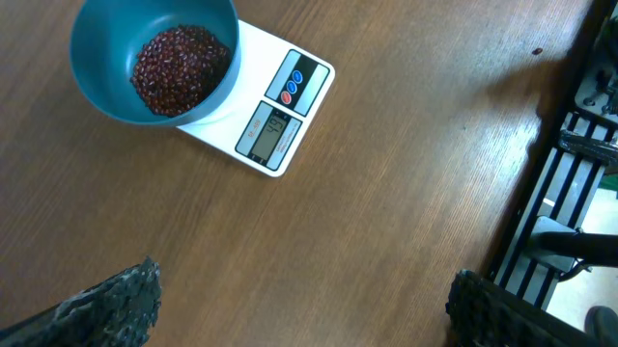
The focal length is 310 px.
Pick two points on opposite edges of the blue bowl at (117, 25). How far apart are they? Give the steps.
Real span ≈ 16.5 cm
Opposite edges: (70, 63), (239, 63)
Apparent span = 239 - 70 = 169 px
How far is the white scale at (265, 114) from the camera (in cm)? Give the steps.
Real span ≈ 15.4 cm
Opposite edges: (228, 155), (288, 42)
Apparent span = √((288 - 228)² + (155 - 42)²) = 128 px
Depth = focal length × real span / apparent span = 310 × 15.4 / 128 = 37.3 cm
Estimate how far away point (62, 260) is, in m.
0.375
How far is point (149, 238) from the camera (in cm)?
37.4
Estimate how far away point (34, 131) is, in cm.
40.0
